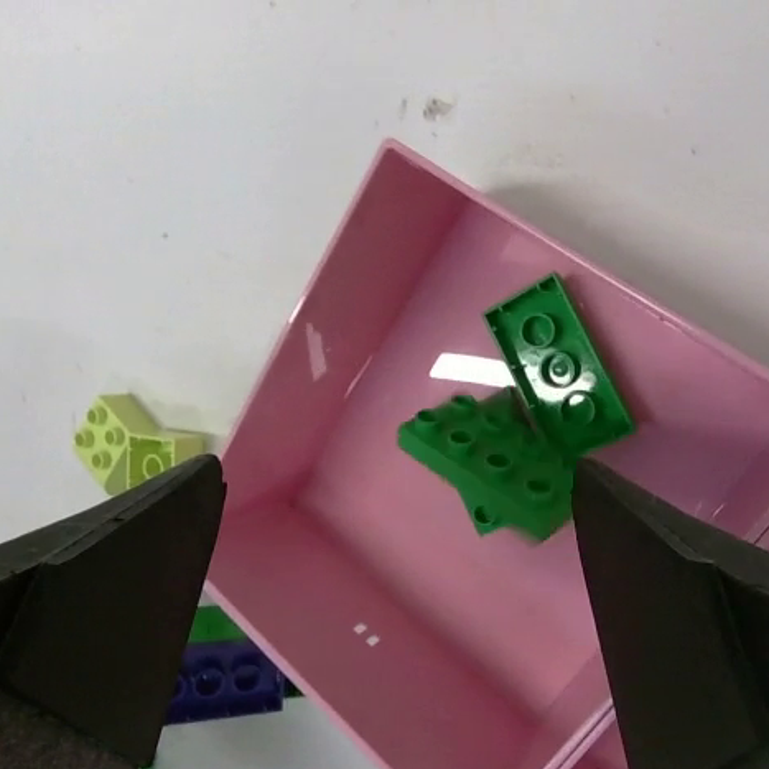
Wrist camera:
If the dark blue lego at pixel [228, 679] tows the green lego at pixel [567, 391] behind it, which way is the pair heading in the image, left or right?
left
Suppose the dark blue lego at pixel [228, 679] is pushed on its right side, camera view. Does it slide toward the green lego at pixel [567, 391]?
no
